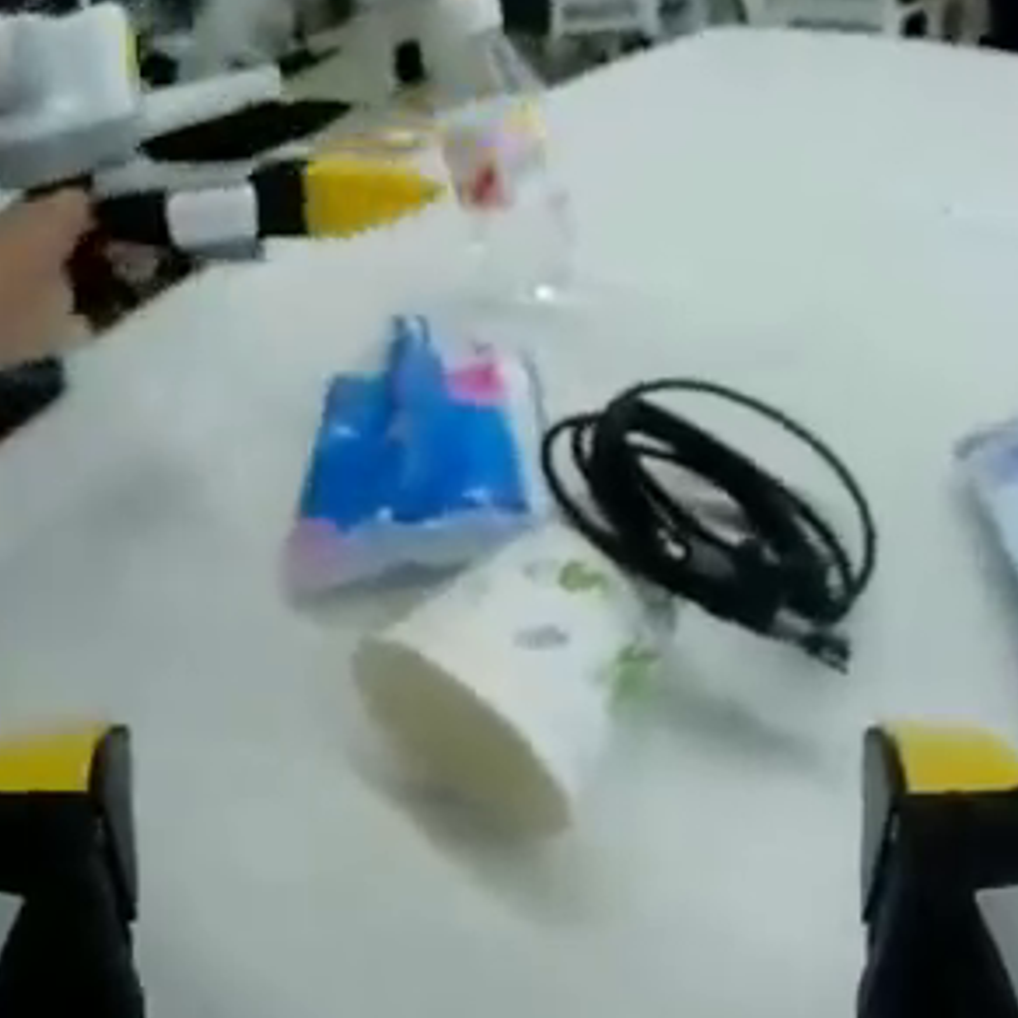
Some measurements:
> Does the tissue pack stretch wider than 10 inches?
no
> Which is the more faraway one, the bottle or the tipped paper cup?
the bottle
